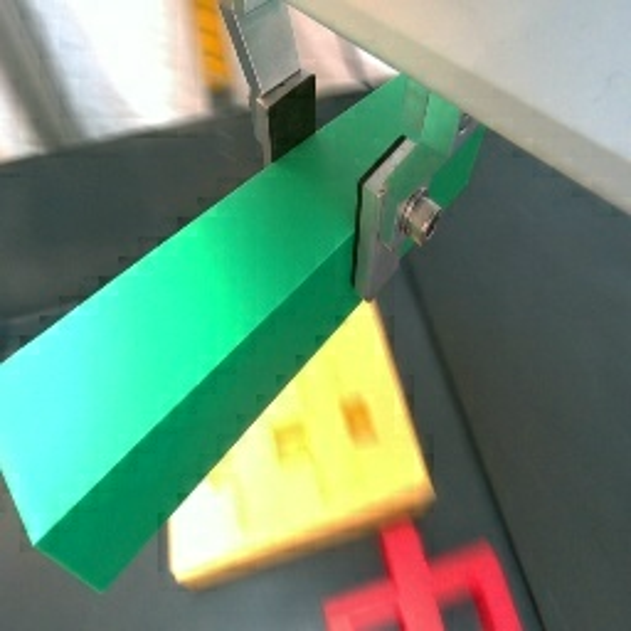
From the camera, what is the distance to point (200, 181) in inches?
18.56

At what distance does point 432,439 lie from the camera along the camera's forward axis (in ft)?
1.372

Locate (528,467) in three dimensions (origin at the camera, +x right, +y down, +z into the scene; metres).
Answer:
(0.211, 0.109, 0.365)

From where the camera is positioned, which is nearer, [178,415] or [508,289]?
[178,415]

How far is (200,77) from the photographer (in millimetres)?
509

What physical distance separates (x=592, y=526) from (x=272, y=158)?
35.3 cm

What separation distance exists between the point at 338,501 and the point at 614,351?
257 millimetres

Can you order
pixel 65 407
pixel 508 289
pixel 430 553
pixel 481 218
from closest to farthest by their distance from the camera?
pixel 65 407, pixel 430 553, pixel 508 289, pixel 481 218

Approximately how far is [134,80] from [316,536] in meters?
0.504

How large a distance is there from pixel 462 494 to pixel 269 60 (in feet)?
1.213

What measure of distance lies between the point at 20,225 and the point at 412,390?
473 millimetres

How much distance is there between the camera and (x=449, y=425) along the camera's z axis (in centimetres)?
42.5

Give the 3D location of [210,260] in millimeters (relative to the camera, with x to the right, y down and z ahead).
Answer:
(-31, -13, 122)

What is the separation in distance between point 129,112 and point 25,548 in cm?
40.6

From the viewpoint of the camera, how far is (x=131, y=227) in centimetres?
48.1

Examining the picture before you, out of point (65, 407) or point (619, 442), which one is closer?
point (65, 407)

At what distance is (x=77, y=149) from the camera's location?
0.416 meters

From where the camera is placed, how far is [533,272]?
0.390 meters

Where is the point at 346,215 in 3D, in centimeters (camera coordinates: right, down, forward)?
(1.3, -2.6, 13.4)

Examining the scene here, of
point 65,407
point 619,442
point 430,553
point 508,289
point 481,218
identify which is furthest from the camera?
point 481,218

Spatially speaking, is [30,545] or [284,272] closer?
[284,272]

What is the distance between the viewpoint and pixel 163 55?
0.523 m

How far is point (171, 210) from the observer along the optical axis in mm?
483
